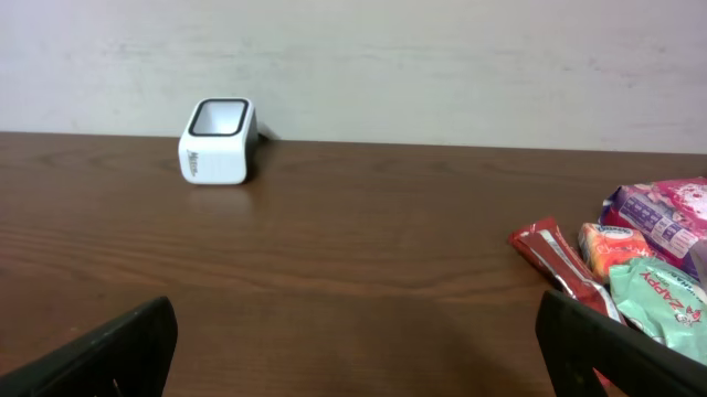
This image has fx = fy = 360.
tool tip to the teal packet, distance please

Something like 289 millimeters.

